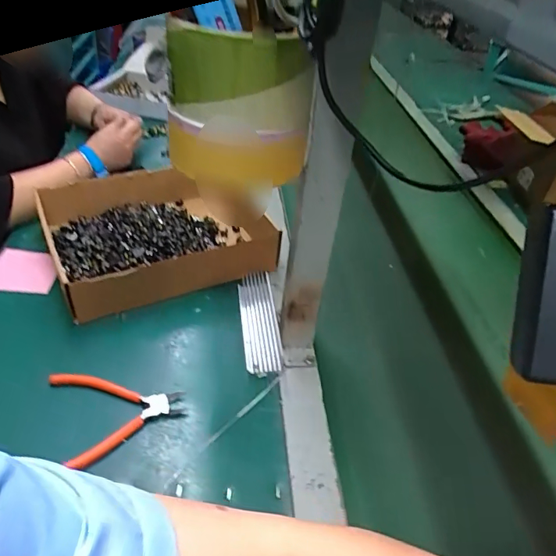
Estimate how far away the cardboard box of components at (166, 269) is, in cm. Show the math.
Edge pixels: (61, 290), (279, 231)
Actual size: about 33.0 cm
Size in the image = sqrt((279 - 61)^2 + (290 - 231)^2) = 226 px
Focal length: about 470 px
Distance from the camera = focal length * actual size / size in the image = 470 * 33.0 / 226 = 68.6 cm
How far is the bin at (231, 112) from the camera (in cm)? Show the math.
Edge pixels: (239, 32), (239, 186)
Actual size: about 12.8 cm
Size in the image = 186 - 32 = 154 px
Distance from the camera = focal length * actual size / size in the image = 470 * 12.8 / 154 = 39.1 cm
